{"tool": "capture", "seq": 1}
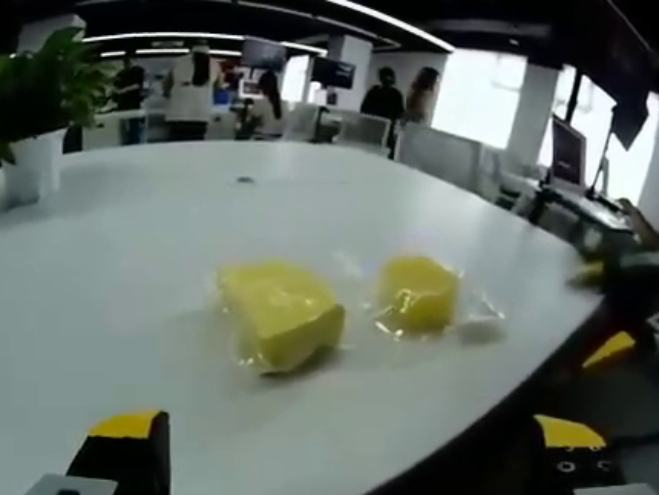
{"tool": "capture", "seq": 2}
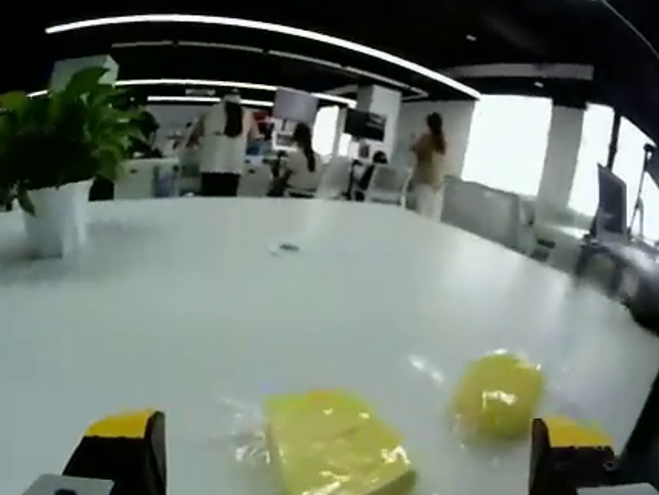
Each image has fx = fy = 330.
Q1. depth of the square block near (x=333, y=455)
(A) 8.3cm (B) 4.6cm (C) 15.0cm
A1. C

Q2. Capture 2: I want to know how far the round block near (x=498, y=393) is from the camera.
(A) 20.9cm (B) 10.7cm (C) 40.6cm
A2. A

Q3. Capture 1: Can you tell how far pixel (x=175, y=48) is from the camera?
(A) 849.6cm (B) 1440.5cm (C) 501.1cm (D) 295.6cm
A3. C

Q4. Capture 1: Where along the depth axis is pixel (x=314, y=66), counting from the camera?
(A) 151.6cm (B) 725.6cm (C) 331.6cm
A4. C

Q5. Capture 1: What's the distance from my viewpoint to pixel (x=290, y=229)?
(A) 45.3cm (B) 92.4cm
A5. A

